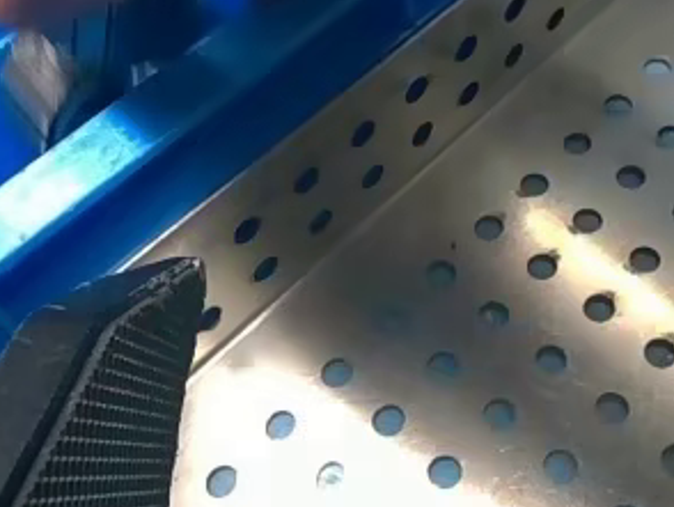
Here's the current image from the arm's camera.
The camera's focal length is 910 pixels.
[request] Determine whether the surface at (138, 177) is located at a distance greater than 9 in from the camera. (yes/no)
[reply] no
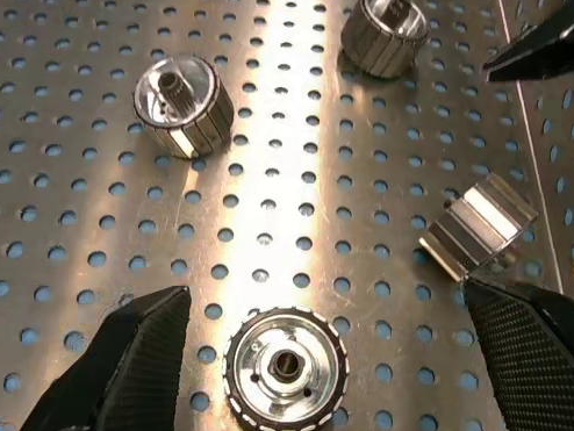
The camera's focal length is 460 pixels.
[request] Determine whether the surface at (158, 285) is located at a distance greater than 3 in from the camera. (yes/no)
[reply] yes
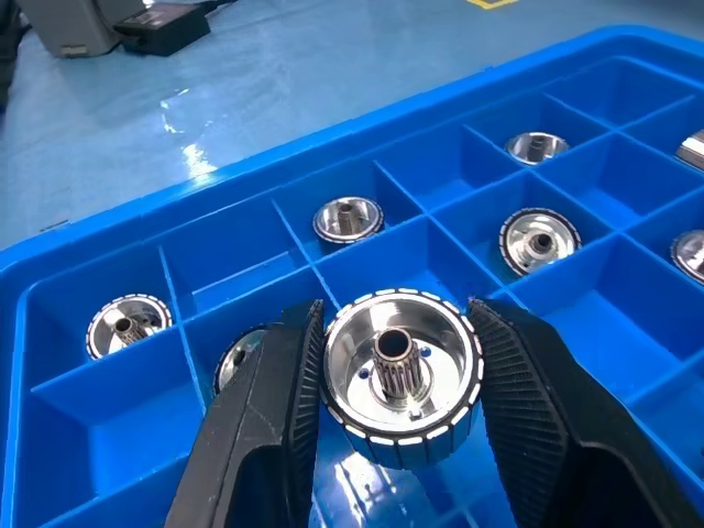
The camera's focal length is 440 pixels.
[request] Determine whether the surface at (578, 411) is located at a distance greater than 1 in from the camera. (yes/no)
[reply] yes
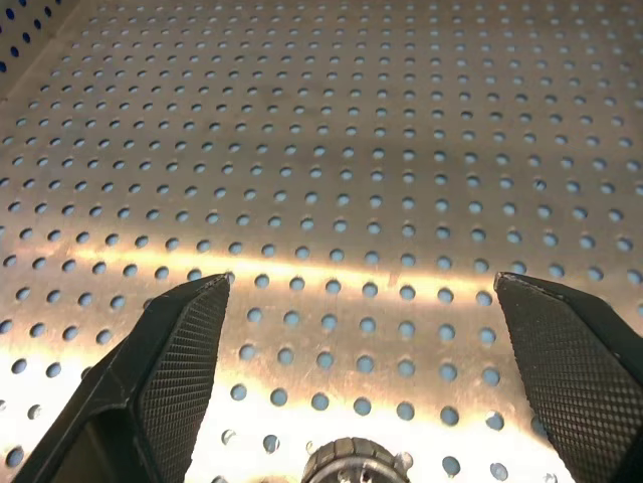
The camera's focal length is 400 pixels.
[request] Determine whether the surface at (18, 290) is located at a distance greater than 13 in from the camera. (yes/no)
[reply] no
